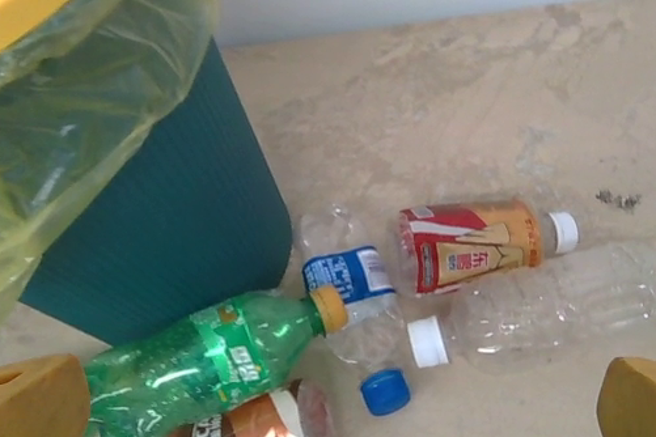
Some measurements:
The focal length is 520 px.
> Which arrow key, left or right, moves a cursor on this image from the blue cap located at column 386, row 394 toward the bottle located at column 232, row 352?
left
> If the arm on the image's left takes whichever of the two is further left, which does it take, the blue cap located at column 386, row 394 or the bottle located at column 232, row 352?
the bottle
